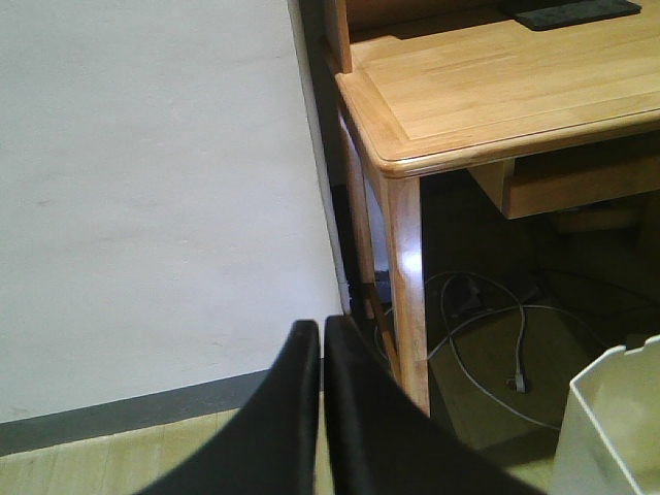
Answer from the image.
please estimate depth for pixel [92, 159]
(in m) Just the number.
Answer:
0.811
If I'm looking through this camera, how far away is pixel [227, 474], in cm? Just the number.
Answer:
6.1
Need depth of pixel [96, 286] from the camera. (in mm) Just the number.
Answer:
950
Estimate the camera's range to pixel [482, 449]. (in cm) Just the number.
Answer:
106.0
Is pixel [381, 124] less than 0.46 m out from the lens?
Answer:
Nope
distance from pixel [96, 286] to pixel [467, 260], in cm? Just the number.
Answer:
102.0
